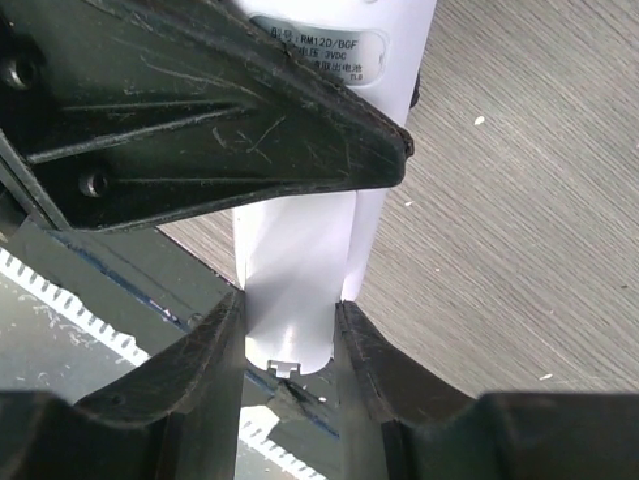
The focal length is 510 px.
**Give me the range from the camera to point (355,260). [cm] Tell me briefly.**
The distance from the camera to point (355,260) is 14.5cm.

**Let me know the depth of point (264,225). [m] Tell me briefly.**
The distance from the camera to point (264,225) is 0.137m.

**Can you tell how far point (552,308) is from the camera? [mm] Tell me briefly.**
From where the picture was taken, point (552,308) is about 326mm away.

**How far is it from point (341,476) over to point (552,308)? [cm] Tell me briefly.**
The vector from point (341,476) to point (552,308) has a length of 23.2cm.

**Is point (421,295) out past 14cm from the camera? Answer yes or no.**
Yes

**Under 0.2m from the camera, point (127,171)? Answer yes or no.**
Yes

